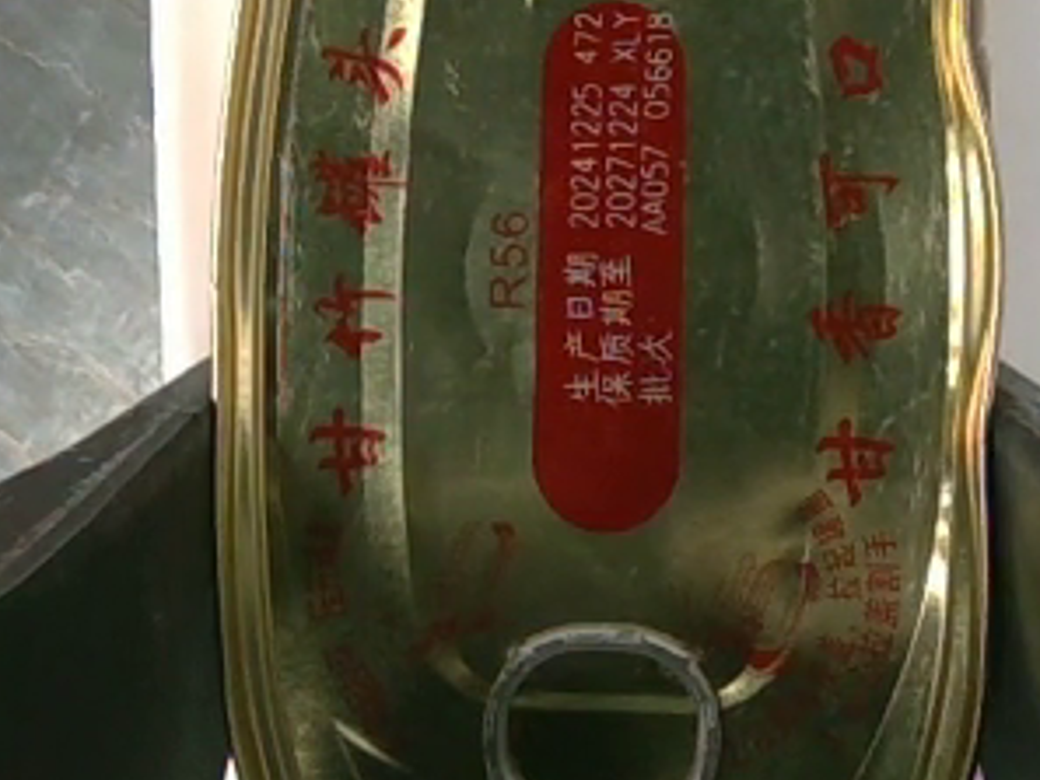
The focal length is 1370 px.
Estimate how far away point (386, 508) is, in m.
0.123
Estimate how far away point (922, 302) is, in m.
0.121
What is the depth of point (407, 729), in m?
0.121
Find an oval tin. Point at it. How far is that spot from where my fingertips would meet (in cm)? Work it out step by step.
Where the fingertips would meet: at (599, 386), depth ≈ 14.9 cm
Oval tin: at (611, 225), depth ≈ 12.6 cm
Ahead = object depth - fingertip depth = 12.6 - 14.9 = -2.3 cm
Right of the fingertips ≈ 0.1 cm
Down from the fingertips ≈ -1.7 cm
Total distance = √(ahead² + right² + down²) = √((-2.3)² + 0.1² + (-1.7)²) = 2.9 cm
